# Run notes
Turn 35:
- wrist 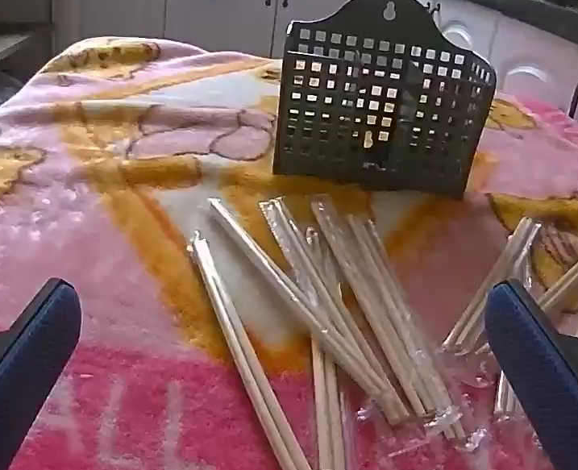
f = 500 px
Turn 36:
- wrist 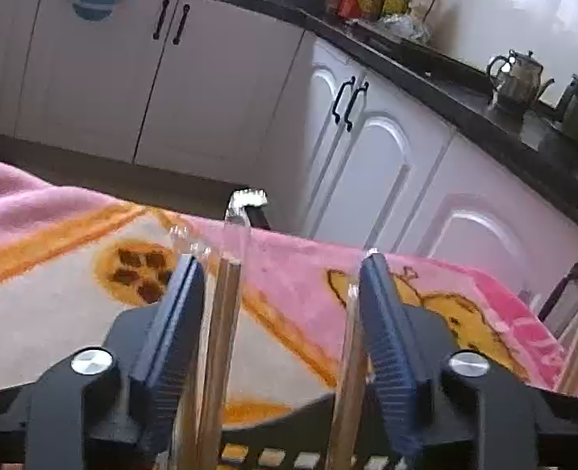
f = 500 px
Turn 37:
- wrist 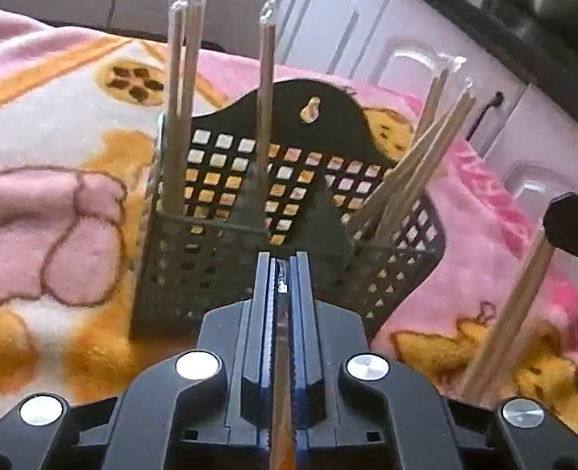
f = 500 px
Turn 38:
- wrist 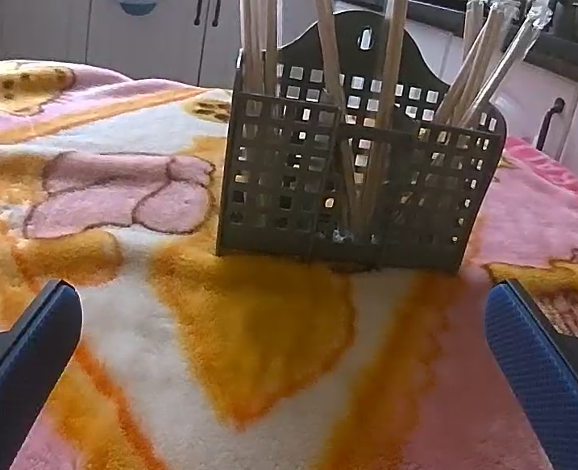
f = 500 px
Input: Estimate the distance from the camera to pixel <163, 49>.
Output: 62.2 inches.
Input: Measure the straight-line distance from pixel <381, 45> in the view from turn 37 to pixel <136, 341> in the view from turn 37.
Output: 32.4 inches.
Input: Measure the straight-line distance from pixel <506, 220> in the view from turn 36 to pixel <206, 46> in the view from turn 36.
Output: 41.9 inches.
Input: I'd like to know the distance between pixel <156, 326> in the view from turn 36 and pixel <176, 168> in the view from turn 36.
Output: 62.6 inches.
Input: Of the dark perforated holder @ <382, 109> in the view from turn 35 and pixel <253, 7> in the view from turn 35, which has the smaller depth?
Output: The dark perforated holder @ <382, 109> in the view from turn 35.
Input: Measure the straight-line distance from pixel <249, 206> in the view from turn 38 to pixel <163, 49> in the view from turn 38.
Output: 57.8 inches.
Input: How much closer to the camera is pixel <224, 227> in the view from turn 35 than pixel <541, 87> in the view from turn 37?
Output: 10.4 inches.
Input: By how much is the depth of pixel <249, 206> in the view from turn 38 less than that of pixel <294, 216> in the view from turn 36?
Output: 43.4 inches.
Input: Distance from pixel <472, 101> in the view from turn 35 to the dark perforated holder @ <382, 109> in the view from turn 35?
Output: 3.0 inches.
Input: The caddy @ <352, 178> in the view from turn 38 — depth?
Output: 12.0 inches.
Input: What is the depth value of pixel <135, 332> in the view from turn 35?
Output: 9.7 inches.
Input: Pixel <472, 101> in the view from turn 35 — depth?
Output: 14.9 inches.
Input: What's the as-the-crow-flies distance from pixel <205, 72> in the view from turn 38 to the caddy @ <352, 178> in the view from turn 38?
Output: 58.6 inches.
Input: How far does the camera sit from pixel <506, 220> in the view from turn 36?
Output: 27.7 inches.
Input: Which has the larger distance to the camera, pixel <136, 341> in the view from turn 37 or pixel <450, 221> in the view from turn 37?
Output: Pixel <450, 221> in the view from turn 37.
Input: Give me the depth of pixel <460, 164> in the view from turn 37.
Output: 25.2 inches.
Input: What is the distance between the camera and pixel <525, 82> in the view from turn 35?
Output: 35.5 inches.
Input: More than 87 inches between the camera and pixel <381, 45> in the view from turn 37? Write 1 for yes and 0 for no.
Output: 0
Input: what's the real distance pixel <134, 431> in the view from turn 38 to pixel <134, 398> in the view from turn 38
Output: 0.7 inches.
